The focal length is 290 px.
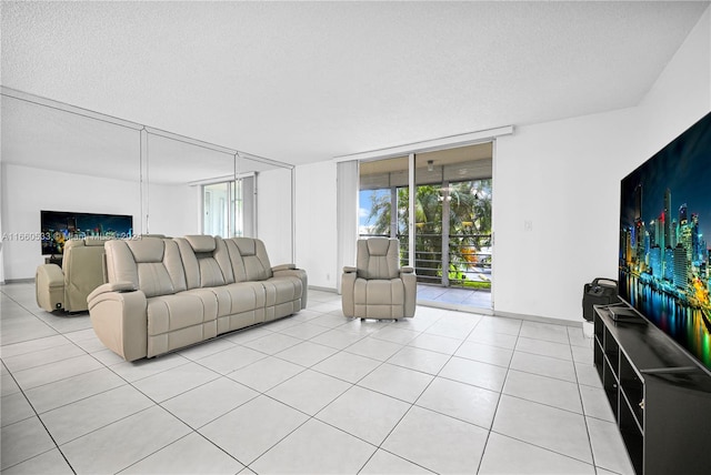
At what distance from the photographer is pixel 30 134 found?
3680mm

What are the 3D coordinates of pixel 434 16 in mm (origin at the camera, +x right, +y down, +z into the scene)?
(513, -1431, 1884)

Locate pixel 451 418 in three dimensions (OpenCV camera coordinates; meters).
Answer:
(0.58, 1.09, 1.75)

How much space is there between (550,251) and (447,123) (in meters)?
2.07

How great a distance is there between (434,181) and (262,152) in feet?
10.5

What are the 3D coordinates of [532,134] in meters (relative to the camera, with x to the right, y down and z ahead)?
(2.28, -1.32, 3.75)

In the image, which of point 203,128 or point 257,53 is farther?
point 203,128

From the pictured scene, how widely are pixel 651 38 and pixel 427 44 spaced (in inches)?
61.4

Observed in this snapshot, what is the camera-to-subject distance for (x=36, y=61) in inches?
93.0

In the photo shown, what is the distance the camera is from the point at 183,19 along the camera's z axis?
1920 millimetres

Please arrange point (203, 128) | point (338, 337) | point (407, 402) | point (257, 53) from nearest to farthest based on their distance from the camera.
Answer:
point (407, 402) → point (257, 53) → point (338, 337) → point (203, 128)

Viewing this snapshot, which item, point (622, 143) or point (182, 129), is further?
point (182, 129)

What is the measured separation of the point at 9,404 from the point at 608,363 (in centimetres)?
394

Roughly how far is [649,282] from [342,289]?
2.83 m

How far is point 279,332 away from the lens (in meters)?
3.34

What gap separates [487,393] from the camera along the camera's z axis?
204 centimetres

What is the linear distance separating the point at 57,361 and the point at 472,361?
3622 mm

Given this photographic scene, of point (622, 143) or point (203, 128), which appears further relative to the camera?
point (203, 128)

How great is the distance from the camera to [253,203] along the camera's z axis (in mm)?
6578

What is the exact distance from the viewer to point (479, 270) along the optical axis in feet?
17.7

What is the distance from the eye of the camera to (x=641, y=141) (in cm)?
296

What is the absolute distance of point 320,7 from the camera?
5.93 feet

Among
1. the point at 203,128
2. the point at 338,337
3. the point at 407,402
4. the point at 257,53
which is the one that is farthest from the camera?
the point at 203,128
